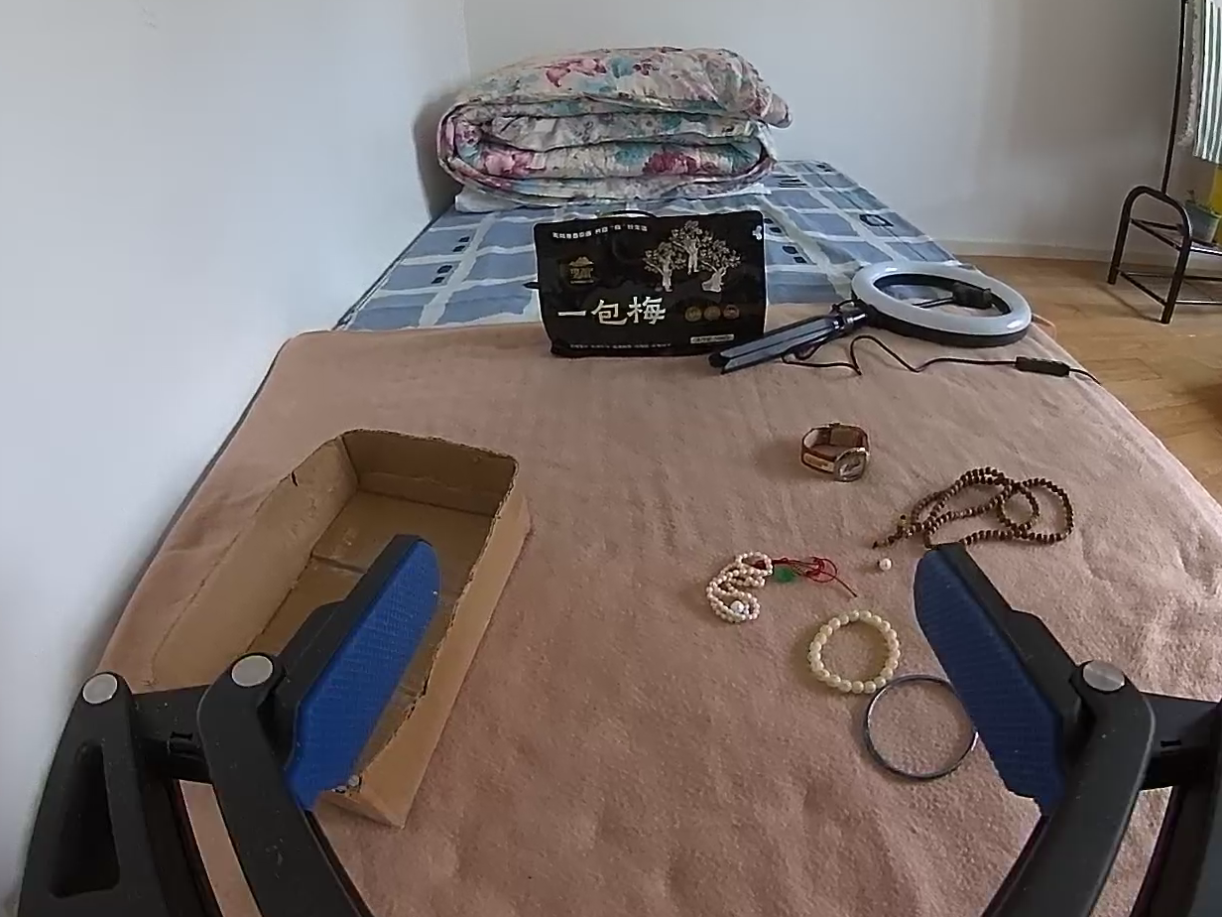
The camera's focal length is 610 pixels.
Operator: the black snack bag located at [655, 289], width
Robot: Around 15.0 centimetres across.
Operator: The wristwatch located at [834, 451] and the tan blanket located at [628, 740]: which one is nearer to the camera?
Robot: That's the tan blanket.
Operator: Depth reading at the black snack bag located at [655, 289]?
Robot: Approximately 63.1 centimetres.
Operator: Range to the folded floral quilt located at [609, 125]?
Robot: The camera is 120.0 centimetres from the folded floral quilt located at [609, 125].
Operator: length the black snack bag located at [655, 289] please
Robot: Approximately 23.9 centimetres.
